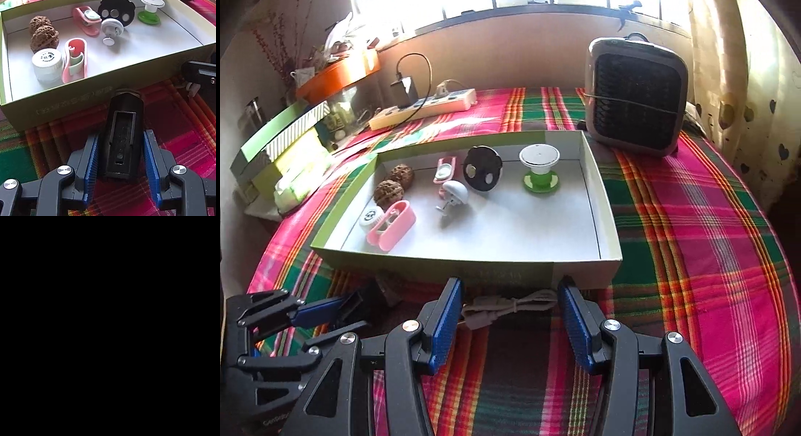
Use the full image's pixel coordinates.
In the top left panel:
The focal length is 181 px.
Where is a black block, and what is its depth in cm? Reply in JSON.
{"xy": [121, 139], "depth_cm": 10.8}
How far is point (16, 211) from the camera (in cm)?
5.1
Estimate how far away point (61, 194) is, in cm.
6.3
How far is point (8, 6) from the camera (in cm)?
24.2
